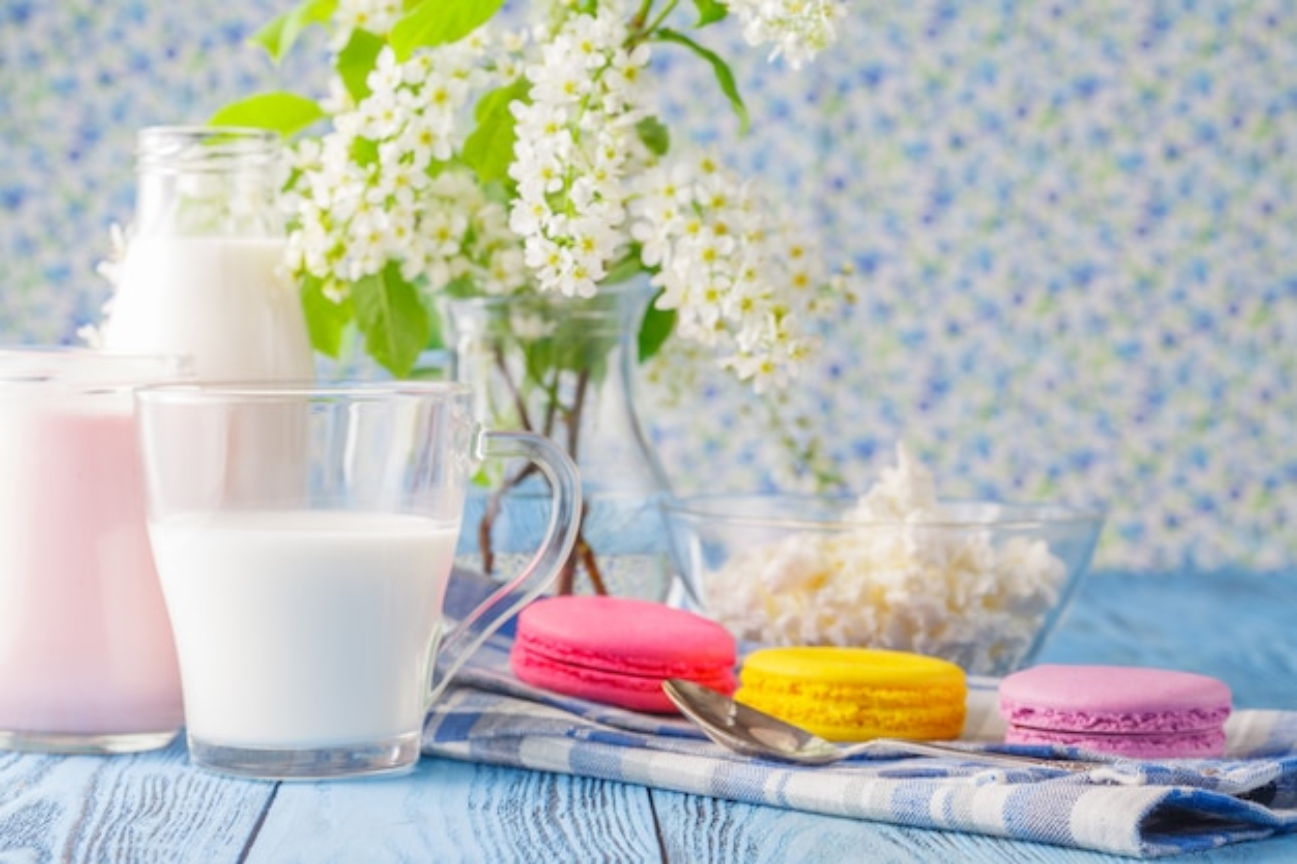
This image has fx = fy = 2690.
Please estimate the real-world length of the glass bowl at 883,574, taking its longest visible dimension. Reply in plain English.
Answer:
The estimate for the length of the glass bowl at 883,574 is 126 mm.
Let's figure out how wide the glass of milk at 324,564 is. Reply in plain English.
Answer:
To grasp the glass of milk at 324,564, the gripper must open about 99 mm.
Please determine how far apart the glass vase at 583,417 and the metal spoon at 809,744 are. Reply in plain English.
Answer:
Taking depth into account, the glass vase at 583,417 and the metal spoon at 809,744 are 201 mm apart.
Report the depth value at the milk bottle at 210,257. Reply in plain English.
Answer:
The milk bottle at 210,257 is at a depth of 785 mm.
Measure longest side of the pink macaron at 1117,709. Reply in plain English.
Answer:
The true length of the pink macaron at 1117,709, not its pixel size, is 61 mm.
